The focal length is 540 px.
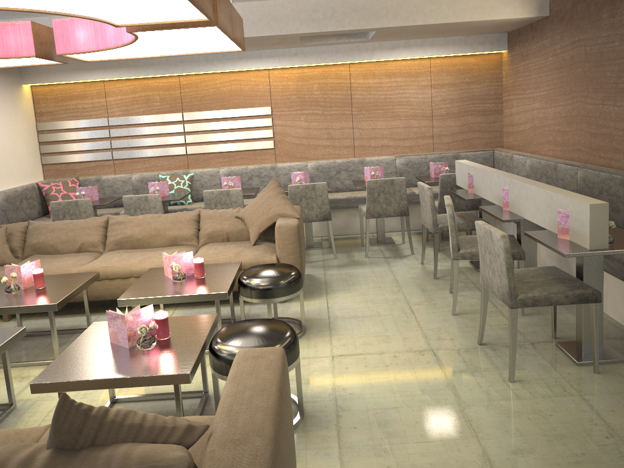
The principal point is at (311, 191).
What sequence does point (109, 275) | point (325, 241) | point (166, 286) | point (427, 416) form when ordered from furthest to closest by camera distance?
point (325, 241)
point (109, 275)
point (166, 286)
point (427, 416)

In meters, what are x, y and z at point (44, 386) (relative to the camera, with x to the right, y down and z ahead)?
(-1.09, 0.79, 2.19)

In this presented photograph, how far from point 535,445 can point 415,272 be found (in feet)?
8.09

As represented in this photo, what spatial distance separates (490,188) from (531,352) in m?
1.43

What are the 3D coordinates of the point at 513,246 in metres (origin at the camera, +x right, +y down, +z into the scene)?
(1.33, 0.36, 3.57)

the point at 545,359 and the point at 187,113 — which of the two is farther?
the point at 187,113

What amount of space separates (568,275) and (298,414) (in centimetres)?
162

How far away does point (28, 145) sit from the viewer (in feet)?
20.7

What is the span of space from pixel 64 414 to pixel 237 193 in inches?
152

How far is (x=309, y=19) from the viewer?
5.11 meters

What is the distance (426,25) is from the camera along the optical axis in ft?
17.0

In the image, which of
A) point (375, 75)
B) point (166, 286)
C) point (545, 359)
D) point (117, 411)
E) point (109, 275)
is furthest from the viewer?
point (375, 75)

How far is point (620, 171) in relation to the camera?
3871 mm

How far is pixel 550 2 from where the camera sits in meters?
5.06

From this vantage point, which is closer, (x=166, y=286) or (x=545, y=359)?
(x=545, y=359)

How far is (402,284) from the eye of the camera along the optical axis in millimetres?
4355

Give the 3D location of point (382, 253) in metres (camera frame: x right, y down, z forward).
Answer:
(0.70, 0.61, 5.33)

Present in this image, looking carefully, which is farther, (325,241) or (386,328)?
(325,241)

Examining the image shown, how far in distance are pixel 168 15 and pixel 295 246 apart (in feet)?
6.72

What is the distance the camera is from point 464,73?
21.1ft

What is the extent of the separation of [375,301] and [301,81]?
3292mm

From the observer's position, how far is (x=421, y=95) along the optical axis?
648cm

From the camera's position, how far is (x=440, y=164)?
570 cm
